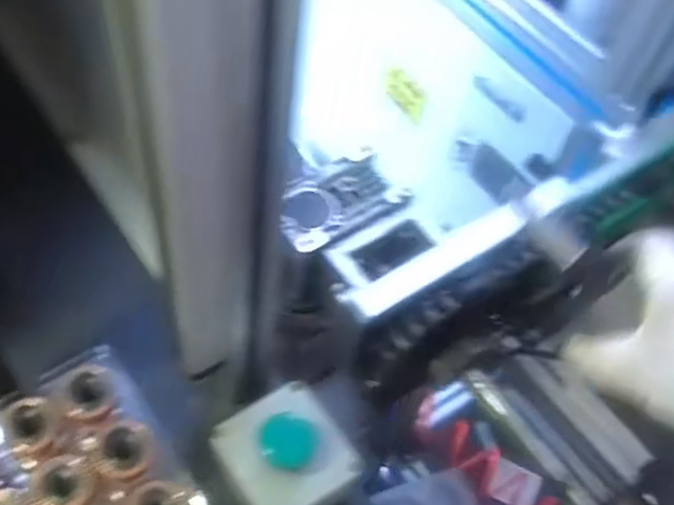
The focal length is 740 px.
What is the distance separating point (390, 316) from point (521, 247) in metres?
0.115

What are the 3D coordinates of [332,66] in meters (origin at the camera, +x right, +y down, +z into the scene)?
(-0.012, -0.300, 1.248)

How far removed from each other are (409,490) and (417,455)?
1.429ft

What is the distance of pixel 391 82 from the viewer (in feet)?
3.894

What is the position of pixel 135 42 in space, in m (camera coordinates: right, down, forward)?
(-0.071, -0.074, 0.259)

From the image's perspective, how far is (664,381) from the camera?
0.433 meters

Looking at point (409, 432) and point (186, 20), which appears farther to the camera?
point (409, 432)

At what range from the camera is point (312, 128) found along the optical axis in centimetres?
129.5

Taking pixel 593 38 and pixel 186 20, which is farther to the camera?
pixel 593 38

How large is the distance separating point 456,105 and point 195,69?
988 mm

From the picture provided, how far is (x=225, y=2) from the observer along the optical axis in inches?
10.42

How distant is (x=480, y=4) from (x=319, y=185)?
0.449 meters

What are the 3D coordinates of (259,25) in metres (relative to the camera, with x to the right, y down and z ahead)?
(-0.030, -0.084, 0.281)

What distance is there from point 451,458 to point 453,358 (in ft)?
2.367

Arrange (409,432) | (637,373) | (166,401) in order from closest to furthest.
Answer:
(637,373), (166,401), (409,432)

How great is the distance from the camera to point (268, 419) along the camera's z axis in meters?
0.496

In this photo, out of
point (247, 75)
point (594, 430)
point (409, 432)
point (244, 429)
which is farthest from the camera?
point (409, 432)

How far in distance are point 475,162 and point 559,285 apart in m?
0.511

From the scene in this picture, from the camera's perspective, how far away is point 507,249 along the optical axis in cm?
60.5

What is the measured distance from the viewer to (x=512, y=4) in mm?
978

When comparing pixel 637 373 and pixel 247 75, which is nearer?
pixel 247 75

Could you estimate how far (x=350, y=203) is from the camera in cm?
68.8

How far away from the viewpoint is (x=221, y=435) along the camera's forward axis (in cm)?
50.0
